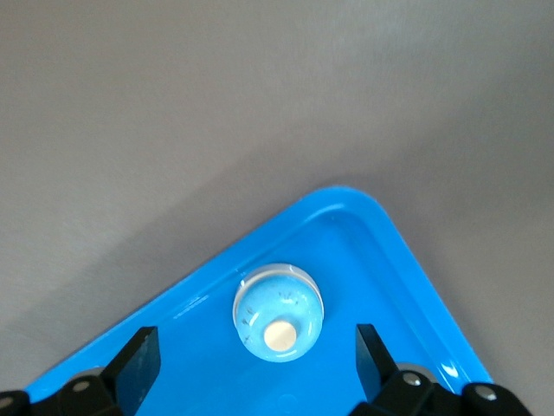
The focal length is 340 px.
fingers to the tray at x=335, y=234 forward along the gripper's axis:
7.8 centimetres.
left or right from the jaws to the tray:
Right.
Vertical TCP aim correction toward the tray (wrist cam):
Up.
